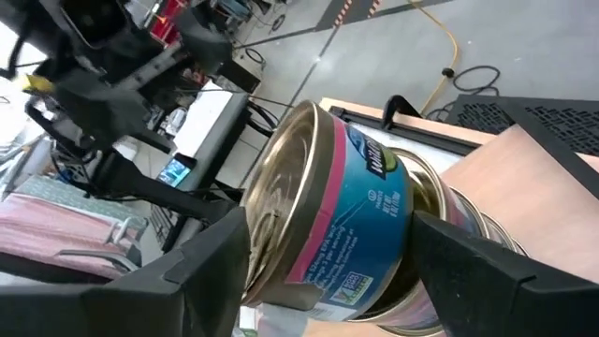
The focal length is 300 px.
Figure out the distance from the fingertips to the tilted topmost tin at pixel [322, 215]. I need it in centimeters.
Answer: I estimate 2 cm.
